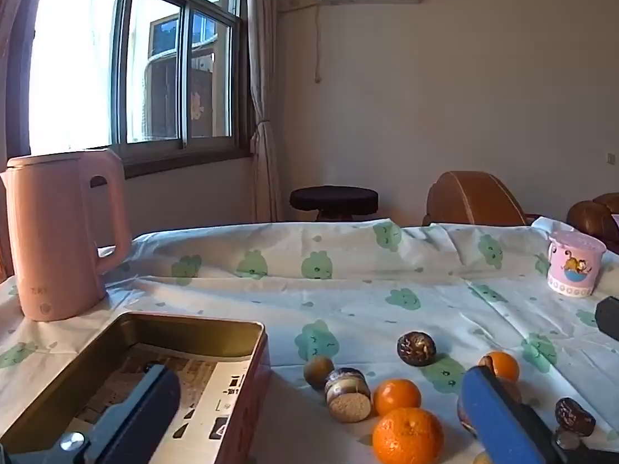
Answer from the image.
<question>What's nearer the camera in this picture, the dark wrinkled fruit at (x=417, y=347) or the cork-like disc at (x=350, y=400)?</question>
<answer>cork-like disc</answer>
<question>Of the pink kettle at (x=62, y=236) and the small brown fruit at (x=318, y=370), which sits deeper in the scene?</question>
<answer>pink kettle</answer>
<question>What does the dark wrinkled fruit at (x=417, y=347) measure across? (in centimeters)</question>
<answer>3.7</answer>
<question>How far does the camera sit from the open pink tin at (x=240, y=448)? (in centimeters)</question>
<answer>19.1</answer>
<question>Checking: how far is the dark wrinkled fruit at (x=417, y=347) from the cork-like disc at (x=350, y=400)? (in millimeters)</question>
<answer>99</answer>
